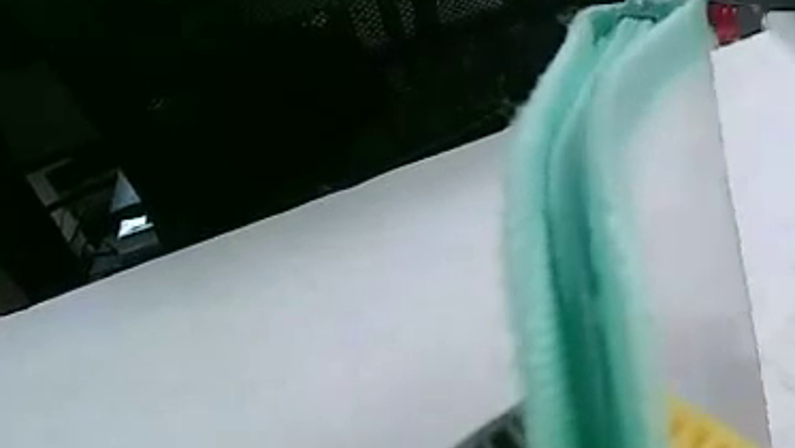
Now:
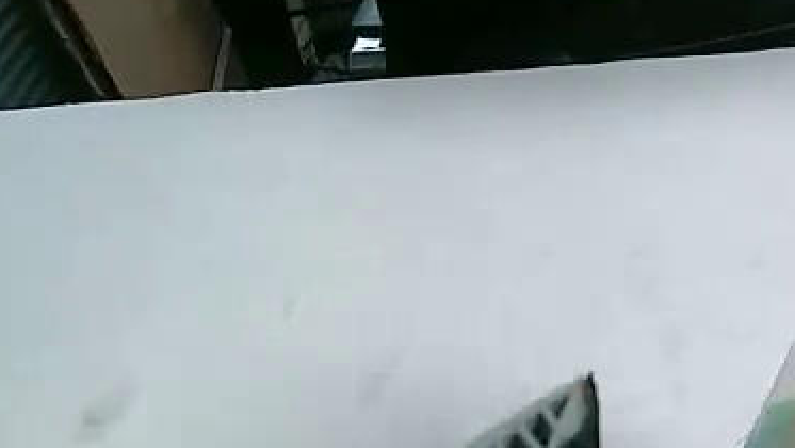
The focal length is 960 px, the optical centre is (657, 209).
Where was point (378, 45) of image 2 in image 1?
[145, 223]
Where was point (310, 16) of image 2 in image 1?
[69, 205]
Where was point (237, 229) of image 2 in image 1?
[44, 447]
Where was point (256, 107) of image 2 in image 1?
[31, 325]
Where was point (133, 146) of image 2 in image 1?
out of view
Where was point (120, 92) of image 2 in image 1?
out of view
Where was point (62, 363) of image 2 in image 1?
out of view
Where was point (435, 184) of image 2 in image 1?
[230, 343]
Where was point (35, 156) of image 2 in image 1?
out of view
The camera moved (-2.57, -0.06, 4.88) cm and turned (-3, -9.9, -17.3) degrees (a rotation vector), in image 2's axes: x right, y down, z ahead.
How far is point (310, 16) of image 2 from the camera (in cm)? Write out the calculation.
In image 1: (69, 205)
Lens distortion: small
With the camera's turn undone = (69, 205) rotated by (3, 9.9, 17.3) degrees = (304, 20)
Parallax in x = 304 − 310 = -6 px, too small to triangulate
Depth by eye ≈ 151.5 cm
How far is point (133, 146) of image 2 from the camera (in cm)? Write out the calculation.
In image 1: out of view, so can't triangulate
Depth by eye ≈ 43.4 cm
